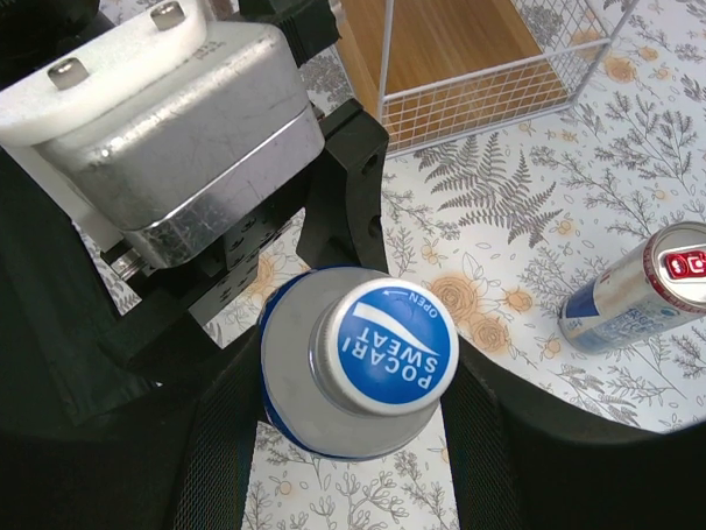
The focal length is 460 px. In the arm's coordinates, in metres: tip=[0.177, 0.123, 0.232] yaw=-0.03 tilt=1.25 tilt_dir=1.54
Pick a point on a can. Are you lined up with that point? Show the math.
Can: at (671, 281)
Spot straight below the gripper: (360, 406)
Offset right in the picture: about 0.170 m
Offset up in the picture: about 0.050 m
Picture right, in the arm's axes = (cos(yaw), sin(yaw)) = (cos(-0.03), sin(-0.03)) = (1.000, -0.030)
Picture up, in the arm's axes = (-sin(yaw), cos(yaw)) = (0.030, 1.000)
Move = offset right * picture right + offset up * picture up = 0.170 * (1.000, -0.030) + 0.050 * (0.030, 1.000) = (0.172, 0.045) m
Target = tip + move = (0.177, 0.123) + (0.172, 0.045) = (0.349, 0.168) m
Length of the move = sqrt(0.172^2 + 0.045^2) = 0.178 m
Lined up (within 0.02 m)? 0.178 >= 0.02, so no
